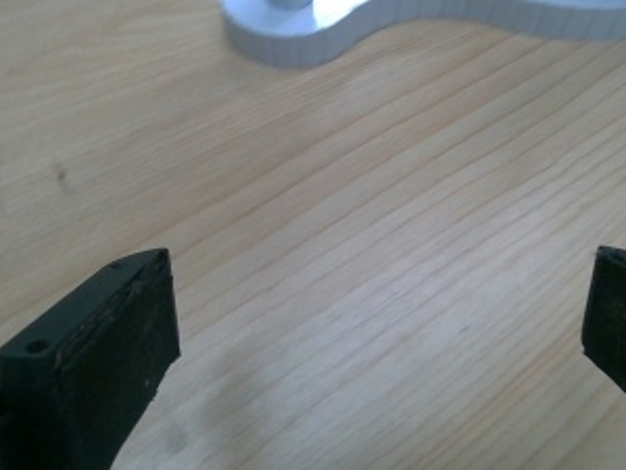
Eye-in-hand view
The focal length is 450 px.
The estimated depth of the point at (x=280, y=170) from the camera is 6.3 inches.
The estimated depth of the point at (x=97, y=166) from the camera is 6.5 inches.
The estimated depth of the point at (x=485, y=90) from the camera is 6.9 inches.
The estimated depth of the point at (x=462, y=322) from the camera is 5.2 inches.
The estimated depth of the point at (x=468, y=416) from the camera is 4.7 inches.
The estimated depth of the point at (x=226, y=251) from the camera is 5.8 inches.
